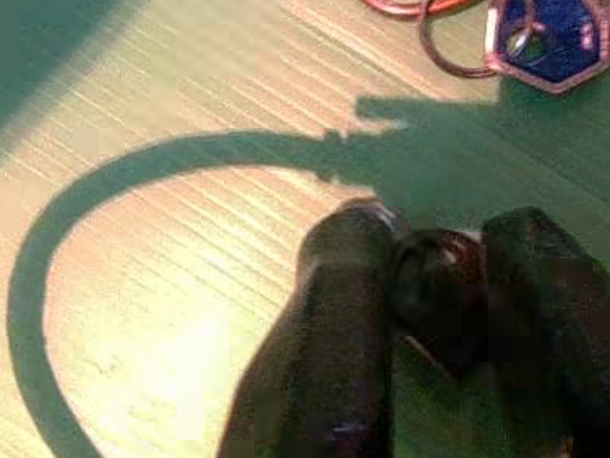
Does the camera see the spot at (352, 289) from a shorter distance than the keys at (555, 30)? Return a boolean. True
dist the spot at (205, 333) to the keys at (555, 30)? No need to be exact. 0.08 metres.
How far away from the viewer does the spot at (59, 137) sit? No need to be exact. 0.12 metres.
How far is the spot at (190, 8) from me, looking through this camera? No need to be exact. 0.12 metres.
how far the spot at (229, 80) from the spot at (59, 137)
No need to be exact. 0.03 metres.
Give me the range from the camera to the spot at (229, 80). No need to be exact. 0.12 metres.
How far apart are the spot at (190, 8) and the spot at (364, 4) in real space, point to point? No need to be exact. 0.03 metres.
